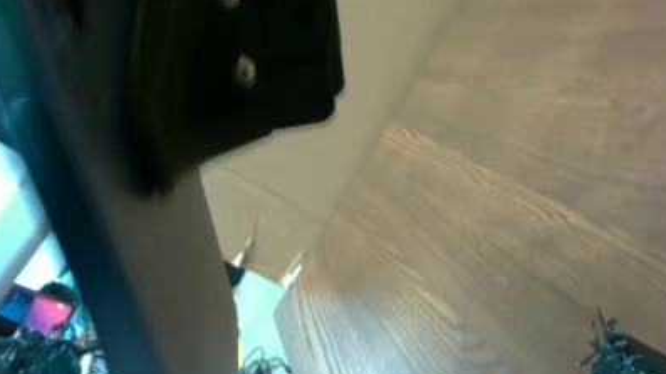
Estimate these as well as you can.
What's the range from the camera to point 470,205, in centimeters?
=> About 67.9 centimeters from the camera.
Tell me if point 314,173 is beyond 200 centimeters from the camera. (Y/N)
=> N.
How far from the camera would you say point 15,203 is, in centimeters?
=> It's 26.7 centimeters away.
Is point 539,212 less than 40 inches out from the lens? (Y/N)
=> Y.
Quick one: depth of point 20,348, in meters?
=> The depth is 0.081 meters.
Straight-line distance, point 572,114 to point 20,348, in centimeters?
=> I'd say 61.5 centimeters.
